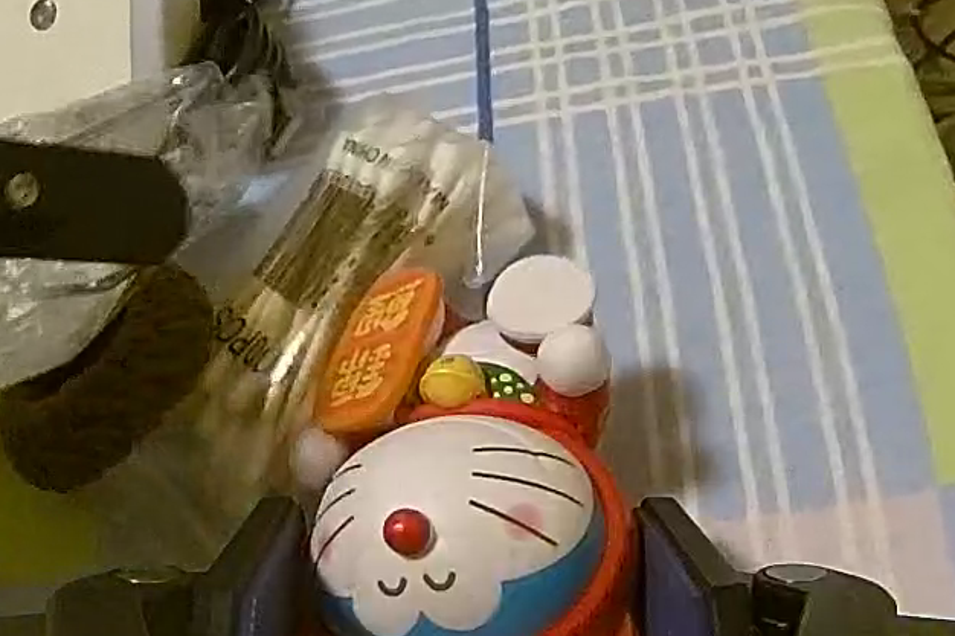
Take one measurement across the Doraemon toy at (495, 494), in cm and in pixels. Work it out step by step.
Real size ≈ 3.5 cm
Opposite edges: (321, 488), (622, 499)
Apparent size = sqrt((622 - 321)^2 + (499 - 488)^2) = 301 px
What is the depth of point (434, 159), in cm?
20.7
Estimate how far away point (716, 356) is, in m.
0.20
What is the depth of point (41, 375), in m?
0.19
